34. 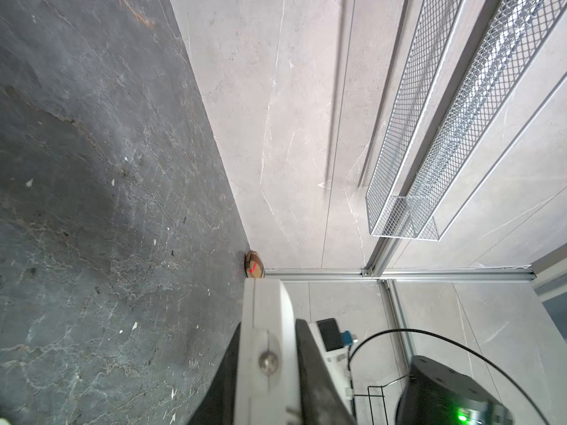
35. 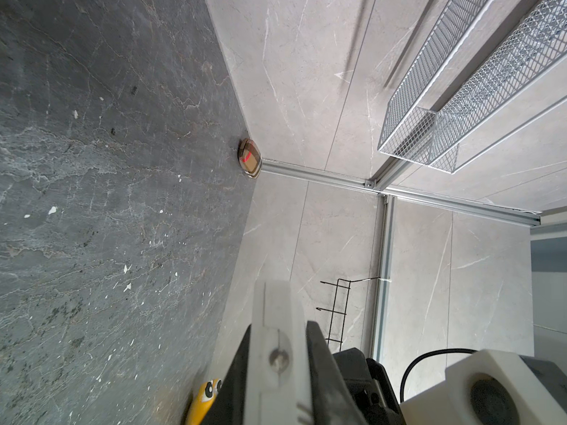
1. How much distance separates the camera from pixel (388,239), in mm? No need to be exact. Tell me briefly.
About 820mm.
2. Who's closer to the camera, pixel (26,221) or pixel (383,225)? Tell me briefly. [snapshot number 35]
It's pixel (26,221).
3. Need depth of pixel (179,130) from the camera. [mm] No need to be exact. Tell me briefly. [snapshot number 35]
322mm, roughly.
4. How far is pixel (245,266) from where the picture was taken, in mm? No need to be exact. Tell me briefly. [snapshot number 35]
Its depth is about 833mm.
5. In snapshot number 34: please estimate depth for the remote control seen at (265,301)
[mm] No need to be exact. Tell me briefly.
I'd say 77mm.
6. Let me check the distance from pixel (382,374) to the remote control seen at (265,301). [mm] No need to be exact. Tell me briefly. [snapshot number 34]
856mm
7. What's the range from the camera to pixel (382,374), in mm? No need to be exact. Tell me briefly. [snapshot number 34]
I'd estimate 753mm.
